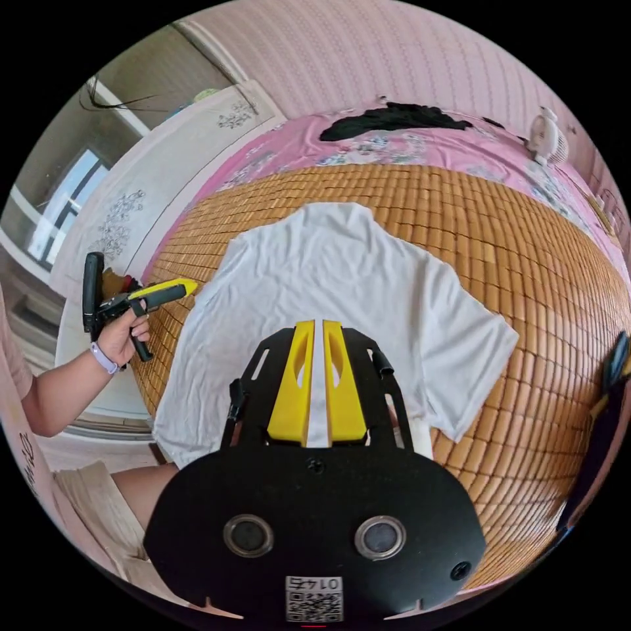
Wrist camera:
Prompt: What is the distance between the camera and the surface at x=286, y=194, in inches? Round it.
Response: It's about 18 inches away.

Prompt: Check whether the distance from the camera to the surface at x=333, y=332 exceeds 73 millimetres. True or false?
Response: true

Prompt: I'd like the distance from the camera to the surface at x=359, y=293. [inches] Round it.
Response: I'd estimate 11 inches.

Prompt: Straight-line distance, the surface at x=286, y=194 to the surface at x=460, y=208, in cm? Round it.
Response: About 45 centimetres apart.

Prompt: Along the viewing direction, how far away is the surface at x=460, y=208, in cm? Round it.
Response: 26 centimetres.

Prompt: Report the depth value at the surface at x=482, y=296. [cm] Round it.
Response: Estimated at 20 centimetres.

